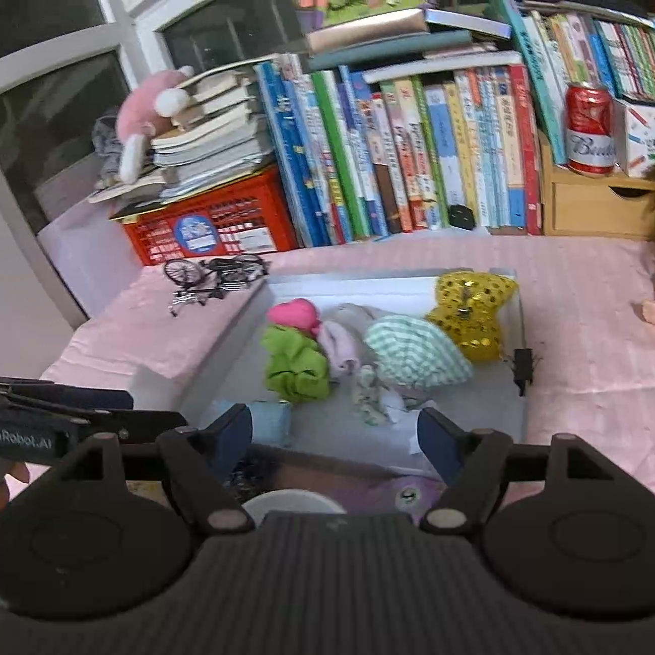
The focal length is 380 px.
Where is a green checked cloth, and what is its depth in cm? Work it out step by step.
Position in the image: (416, 355)
Opposite edges: (366, 344), (468, 361)
Size in the image = sqrt((468 - 366)^2 + (361 - 344)^2) = 103 px
Physical size ≈ 7.5 cm
Depth = focal length * physical size / size in the image = 380 * 7.5 / 103 = 27.7 cm
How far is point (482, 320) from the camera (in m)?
0.301
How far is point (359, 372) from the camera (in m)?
0.281
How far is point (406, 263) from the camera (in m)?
0.468
